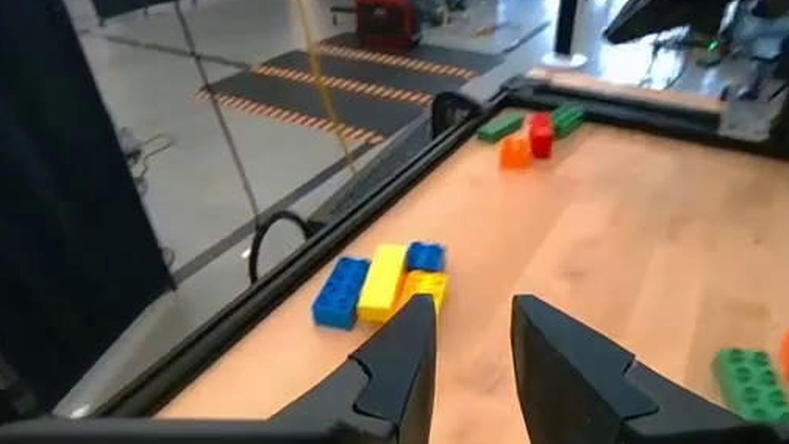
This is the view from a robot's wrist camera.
The end effector points straight at the green block at [755, 396] after shifting 19.7 centimeters right and 14.5 centimeters down.
The yellow block at [380, 290] is positioned to the gripper's left.
Only counting the approach direction, the yellow block at [380, 290] is forward of the fingertip plane by 24.5 centimeters.
The z-distance from the camera to the green block at [755, 396] is 31.5 centimeters.
